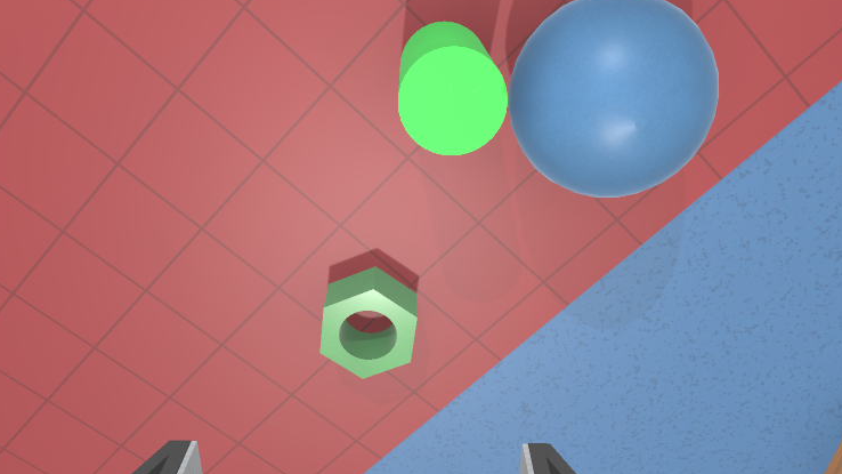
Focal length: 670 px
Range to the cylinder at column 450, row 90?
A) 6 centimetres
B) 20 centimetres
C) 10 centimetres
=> B)
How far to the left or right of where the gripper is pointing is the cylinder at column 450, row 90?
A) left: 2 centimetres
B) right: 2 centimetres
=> B)
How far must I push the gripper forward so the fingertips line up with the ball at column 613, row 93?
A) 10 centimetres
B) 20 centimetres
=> A)
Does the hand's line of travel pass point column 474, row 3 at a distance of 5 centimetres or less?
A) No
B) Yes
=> A)
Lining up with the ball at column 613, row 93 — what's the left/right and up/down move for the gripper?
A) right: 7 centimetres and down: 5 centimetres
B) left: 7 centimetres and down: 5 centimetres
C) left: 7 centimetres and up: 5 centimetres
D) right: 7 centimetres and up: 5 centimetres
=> D)
